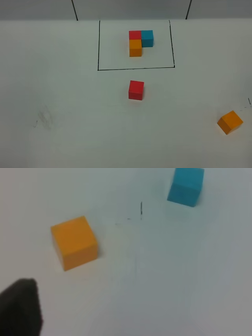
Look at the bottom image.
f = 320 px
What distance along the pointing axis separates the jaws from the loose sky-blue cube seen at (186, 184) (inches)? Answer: 12.4 in.
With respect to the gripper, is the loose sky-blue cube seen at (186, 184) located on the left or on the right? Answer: Right.
